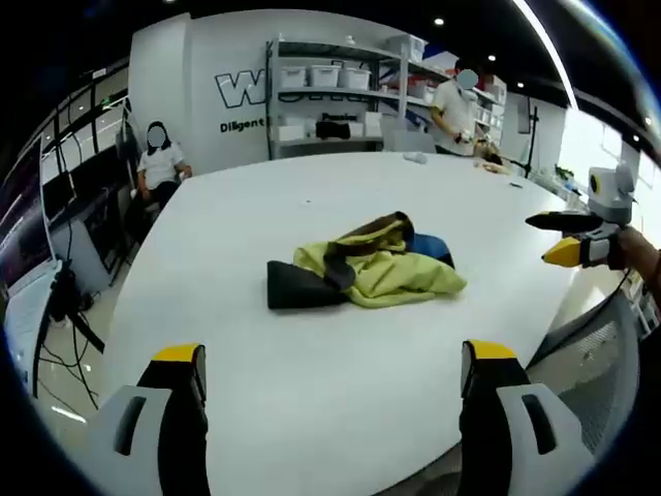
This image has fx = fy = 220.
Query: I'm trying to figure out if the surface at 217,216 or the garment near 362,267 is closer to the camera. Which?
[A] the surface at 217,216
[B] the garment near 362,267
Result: B
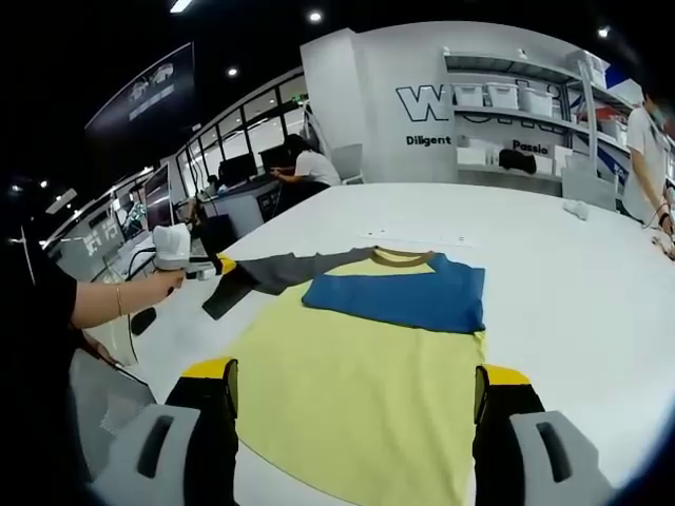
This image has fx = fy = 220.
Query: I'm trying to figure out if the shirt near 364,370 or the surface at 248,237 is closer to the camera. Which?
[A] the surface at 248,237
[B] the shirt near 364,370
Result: B
